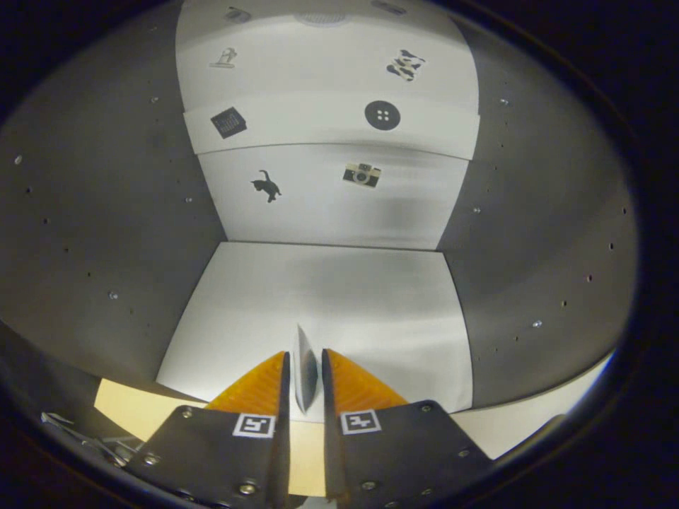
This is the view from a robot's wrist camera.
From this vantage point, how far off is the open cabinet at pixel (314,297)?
11.4 inches
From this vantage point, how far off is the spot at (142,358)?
6.1 inches
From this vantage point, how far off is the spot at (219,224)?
13.9 inches
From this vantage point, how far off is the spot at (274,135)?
9.9 inches
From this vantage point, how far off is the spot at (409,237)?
14.6 inches
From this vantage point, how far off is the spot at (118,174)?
5.1 inches
